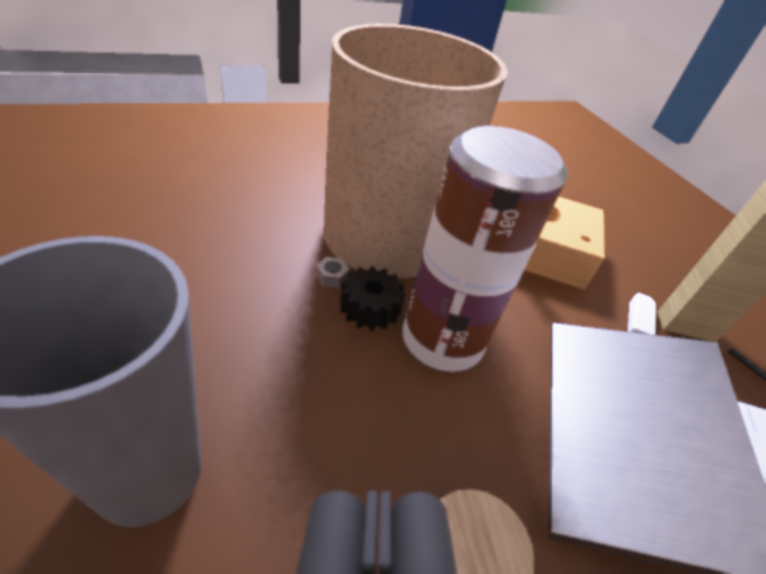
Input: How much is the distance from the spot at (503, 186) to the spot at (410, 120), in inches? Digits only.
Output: 3.4
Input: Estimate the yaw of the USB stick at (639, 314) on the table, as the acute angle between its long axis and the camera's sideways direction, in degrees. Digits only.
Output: 65
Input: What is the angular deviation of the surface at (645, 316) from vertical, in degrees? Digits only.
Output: 90
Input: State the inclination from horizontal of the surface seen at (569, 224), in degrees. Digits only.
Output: 1
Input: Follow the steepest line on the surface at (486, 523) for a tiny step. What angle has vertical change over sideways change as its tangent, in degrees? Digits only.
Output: 0
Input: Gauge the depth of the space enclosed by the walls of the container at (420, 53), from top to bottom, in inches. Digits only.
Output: 5.3
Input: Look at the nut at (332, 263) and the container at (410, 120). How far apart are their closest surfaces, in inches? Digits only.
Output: 0.3
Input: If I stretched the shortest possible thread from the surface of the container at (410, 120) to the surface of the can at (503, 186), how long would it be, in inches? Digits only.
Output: 1.3
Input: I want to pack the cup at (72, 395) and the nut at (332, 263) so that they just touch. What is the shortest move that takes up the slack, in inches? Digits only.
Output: 4.9
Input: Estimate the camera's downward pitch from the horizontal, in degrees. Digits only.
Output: 44
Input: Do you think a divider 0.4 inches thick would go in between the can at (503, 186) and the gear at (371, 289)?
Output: No.
